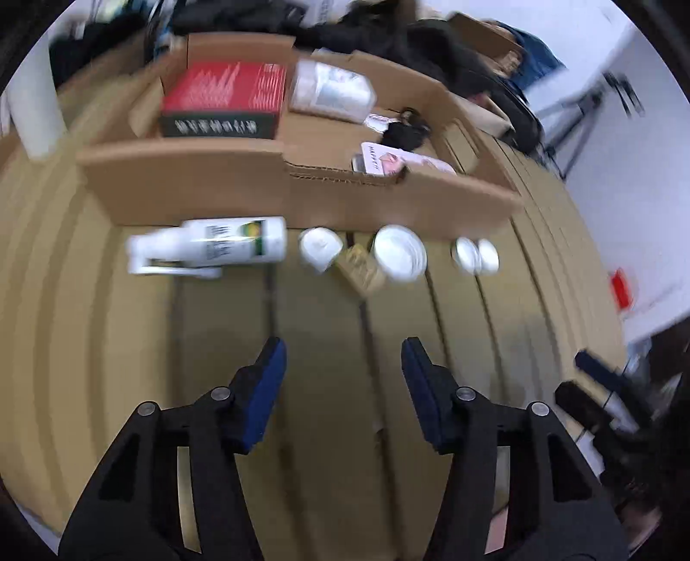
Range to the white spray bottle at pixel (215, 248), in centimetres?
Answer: 13.0 centimetres
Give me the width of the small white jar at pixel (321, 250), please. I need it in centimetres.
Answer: 2.7 centimetres
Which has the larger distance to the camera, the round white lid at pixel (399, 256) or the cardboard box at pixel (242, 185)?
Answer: The round white lid
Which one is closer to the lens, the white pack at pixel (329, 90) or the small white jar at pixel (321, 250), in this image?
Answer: The small white jar
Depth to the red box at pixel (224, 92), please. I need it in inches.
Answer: 6.6 inches
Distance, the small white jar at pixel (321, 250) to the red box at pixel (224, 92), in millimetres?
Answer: 161 millimetres
